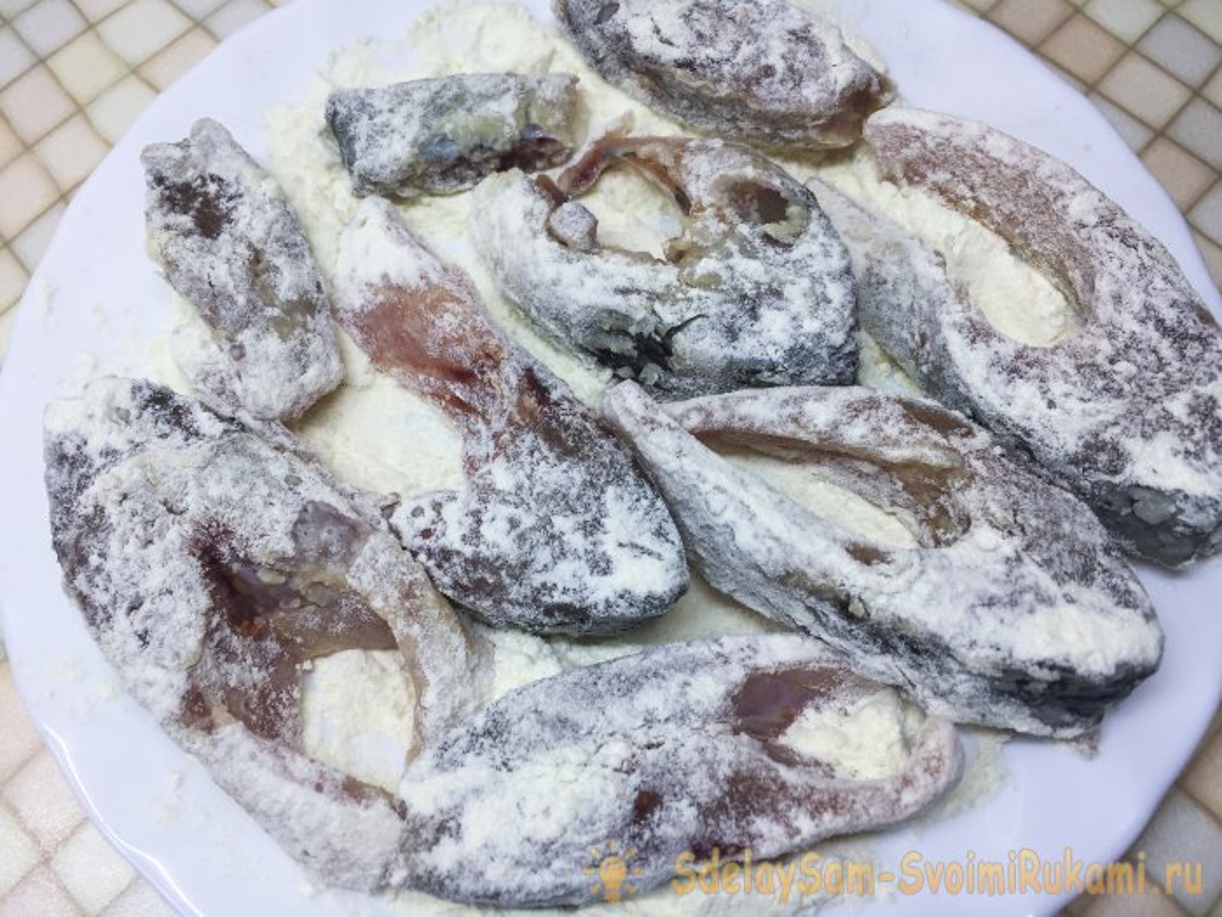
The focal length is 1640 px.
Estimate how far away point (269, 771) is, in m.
0.307
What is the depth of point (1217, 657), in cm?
32.7
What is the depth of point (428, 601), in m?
0.317
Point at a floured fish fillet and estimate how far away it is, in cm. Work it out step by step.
Location: (662, 771)
Opposite edges: (411, 818), (945, 723)
Apparent size = sqrt((945 - 411)**2 + (818 - 723)**2) = 542 px
True size ~ 10.0 cm
Distance = focal length * true size / apparent size = 1640 * 10.0 / 542 = 30.3 cm
